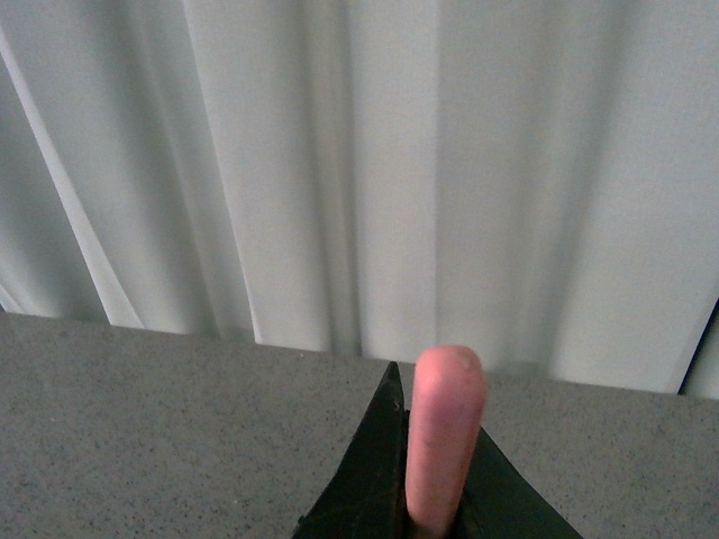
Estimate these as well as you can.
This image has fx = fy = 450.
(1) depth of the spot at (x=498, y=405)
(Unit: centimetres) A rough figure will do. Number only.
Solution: 40
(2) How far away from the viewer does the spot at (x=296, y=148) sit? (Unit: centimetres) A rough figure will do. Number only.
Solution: 37
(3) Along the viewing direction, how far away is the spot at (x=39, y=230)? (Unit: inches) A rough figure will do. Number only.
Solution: 20
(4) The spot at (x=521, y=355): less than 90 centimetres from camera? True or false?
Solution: True.
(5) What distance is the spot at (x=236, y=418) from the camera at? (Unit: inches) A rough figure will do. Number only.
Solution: 16
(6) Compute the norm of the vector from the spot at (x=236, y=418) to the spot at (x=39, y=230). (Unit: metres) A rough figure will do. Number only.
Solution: 0.33
